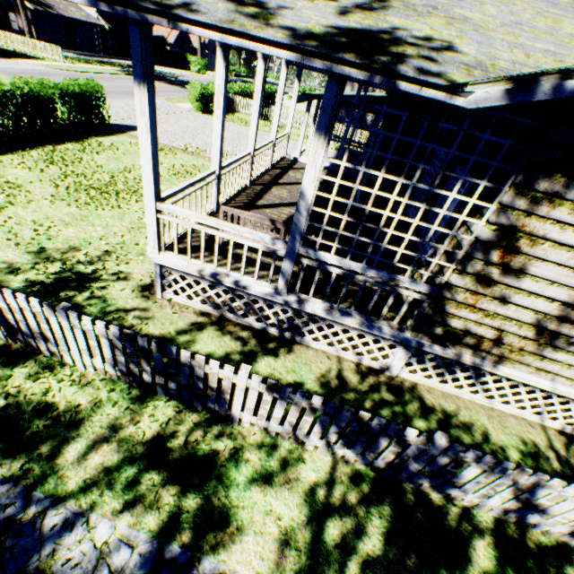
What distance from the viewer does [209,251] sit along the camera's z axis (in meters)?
5.96

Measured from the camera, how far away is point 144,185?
4625mm

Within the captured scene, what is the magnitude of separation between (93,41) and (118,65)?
32.5 feet

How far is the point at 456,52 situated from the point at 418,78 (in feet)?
3.18

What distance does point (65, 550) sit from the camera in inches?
116

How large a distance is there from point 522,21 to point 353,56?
3247mm

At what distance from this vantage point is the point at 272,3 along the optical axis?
328 centimetres

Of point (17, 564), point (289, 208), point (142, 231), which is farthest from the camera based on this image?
point (289, 208)

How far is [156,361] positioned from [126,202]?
7070 mm

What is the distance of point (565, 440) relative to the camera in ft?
17.5

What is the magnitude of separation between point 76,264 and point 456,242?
24.5 feet

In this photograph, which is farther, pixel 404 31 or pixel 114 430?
pixel 114 430

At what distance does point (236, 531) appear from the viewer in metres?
3.34

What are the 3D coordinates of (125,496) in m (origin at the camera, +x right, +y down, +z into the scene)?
(-1.90, 2.46, 3.38)

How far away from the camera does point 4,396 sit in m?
3.85

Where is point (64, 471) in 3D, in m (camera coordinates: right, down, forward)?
(-2.67, 2.21, 3.44)

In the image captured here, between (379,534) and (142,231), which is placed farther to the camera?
(142,231)

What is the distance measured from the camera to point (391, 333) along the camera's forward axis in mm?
5012

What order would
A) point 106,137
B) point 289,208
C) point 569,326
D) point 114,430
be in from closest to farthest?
point 114,430, point 569,326, point 289,208, point 106,137

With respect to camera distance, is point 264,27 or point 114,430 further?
point 114,430

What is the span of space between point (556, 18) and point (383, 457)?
685 cm

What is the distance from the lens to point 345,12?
339cm

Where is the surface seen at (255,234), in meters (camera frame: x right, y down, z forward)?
(-0.52, -0.86, 4.70)
